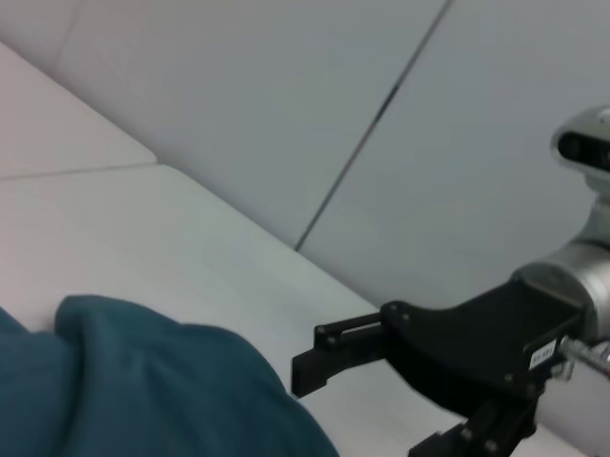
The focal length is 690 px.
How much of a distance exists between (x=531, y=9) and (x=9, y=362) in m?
0.587

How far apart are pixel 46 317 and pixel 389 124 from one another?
1.430ft

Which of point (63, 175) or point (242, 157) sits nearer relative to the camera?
point (63, 175)

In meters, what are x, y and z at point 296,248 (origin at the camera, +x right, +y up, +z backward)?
(-0.010, -0.024, -0.796)

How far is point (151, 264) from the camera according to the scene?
567 mm

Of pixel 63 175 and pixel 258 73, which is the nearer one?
pixel 63 175

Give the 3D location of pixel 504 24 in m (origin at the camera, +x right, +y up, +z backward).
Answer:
(0.199, 0.205, -0.692)

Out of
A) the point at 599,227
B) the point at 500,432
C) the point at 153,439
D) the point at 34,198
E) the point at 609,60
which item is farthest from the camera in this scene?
the point at 609,60

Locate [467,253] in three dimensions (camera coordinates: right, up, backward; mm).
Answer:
(173, -27, -740)

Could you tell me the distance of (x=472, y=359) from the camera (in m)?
0.295

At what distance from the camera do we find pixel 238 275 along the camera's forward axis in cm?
64.0

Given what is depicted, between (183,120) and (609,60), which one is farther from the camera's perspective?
(183,120)

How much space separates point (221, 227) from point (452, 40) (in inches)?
12.11

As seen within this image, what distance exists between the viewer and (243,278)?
64.1 cm

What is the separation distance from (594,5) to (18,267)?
0.565m

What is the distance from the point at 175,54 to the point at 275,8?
133mm

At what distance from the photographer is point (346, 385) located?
566 mm

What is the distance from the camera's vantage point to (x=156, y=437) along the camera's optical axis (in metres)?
0.332

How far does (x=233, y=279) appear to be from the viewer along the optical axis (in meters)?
0.626

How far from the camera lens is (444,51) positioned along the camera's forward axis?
71.4cm

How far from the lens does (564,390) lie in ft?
2.391

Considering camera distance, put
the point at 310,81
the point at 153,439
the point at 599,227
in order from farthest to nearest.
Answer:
the point at 310,81, the point at 599,227, the point at 153,439

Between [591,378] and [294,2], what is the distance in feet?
1.664
